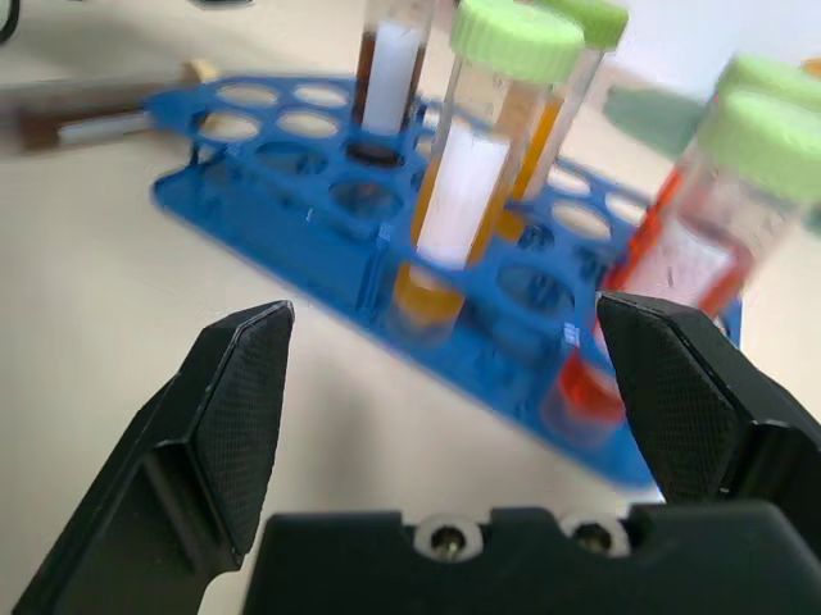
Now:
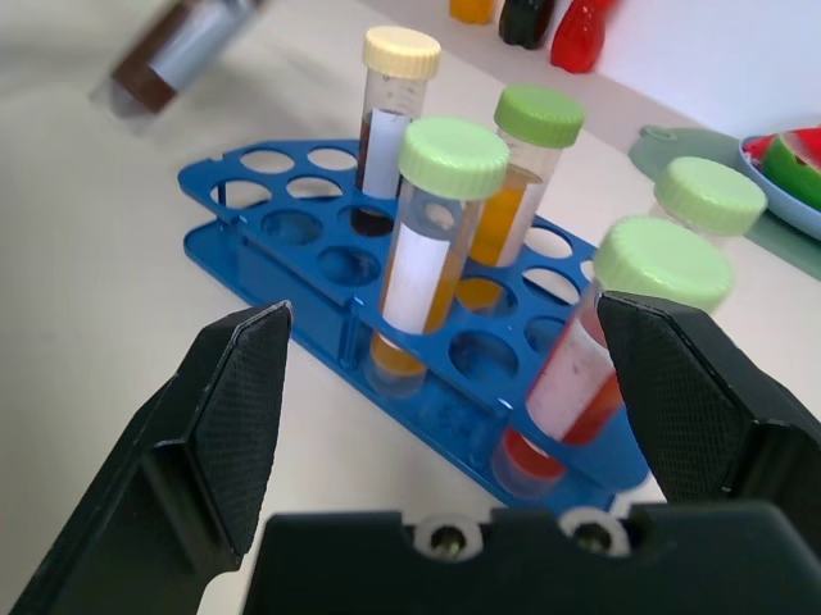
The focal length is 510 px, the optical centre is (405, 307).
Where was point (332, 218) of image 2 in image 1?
[336, 151]
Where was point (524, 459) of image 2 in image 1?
[588, 401]
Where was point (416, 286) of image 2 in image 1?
[463, 205]
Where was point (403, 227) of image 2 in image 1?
[453, 131]
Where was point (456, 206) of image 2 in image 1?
[525, 96]
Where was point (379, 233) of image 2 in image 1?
[386, 170]
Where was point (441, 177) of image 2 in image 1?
[513, 54]
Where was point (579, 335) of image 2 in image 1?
[675, 239]
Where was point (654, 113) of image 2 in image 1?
[618, 77]
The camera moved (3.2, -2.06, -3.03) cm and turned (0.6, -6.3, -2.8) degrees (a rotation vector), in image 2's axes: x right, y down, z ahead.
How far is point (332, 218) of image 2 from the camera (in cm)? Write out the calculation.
Same point in image 1: (336, 151)
Lens distortion: small
Corrected for the turn = (336, 151) rotated by (-0.6, 6.3, 2.8) degrees = (400, 156)
Disparity in x = 400 - 332 = 68 px
Pixels from centre = 400 - 405 = -5 px
Depth = (focal length * move right - pixels from centre * move ahead) / disparity = (510 * 3.2 - (-5) * (-3.03)) / 68 = (1632 - 15.15) / 68 = 1616.85 / 68 = 23.8 cm
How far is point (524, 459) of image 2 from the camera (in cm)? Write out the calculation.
Same point in image 1: (588, 401)
Lens distortion: small
Corrected for the turn = (588, 401) rotated by (-0.6, 6.3, 2.8) degrees = (649, 422)
Disparity in x = 649 - 524 = 125 px
Pixels from centre = 649 - 405 = 244 px
Depth = (focal length * move right - pixels from centre * move ahead) / disparity = (510 * 3.2 - 244 * (-3.03)) / 125 = (1632 - (-739.32)) / 125 = 2371.32 / 125 = 19.0 cm
